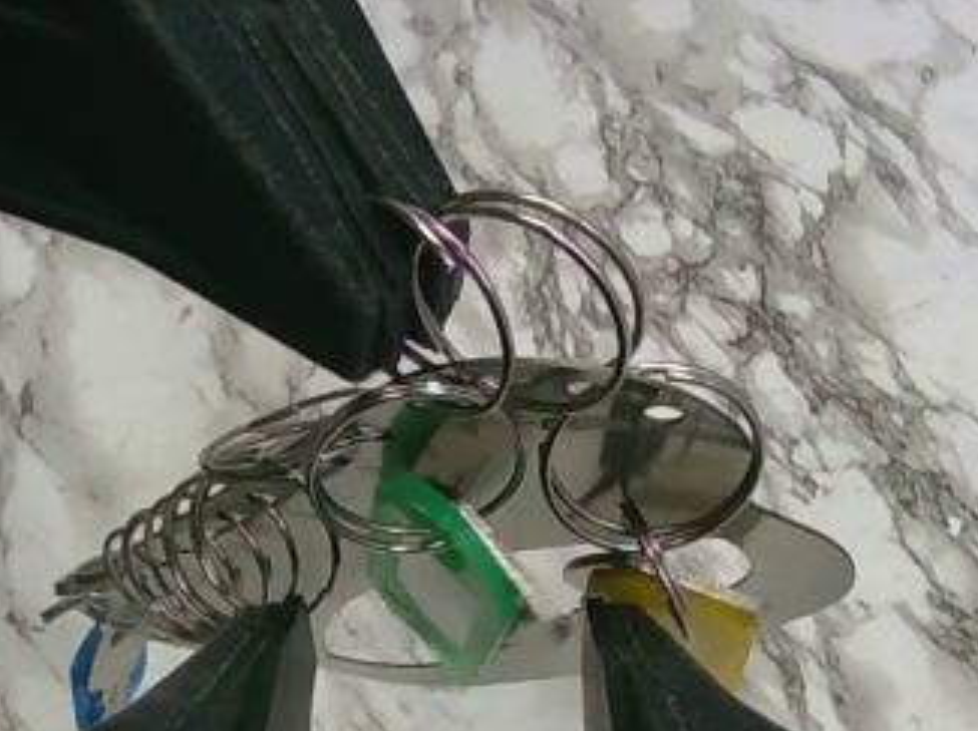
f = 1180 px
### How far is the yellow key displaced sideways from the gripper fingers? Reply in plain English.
The left/right displacement of the yellow key relative to the tool tip is 3.6 cm to the right.

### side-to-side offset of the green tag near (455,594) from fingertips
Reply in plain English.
The lateral offset of the green tag near (455,594) from the gripper fingertips is 0.2 cm to the right.

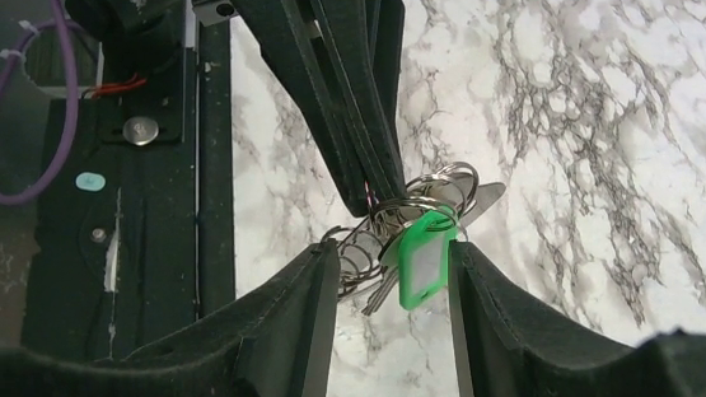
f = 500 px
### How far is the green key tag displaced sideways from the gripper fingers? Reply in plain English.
The left/right displacement of the green key tag relative to the tool tip is 1.0 cm to the right.

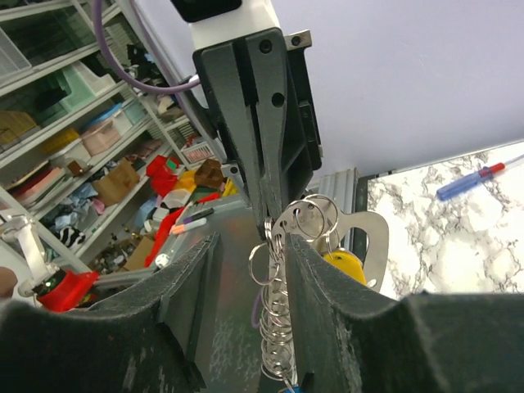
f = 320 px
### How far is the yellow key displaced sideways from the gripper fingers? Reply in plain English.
The left/right displacement of the yellow key relative to the tool tip is 4.7 cm to the right.

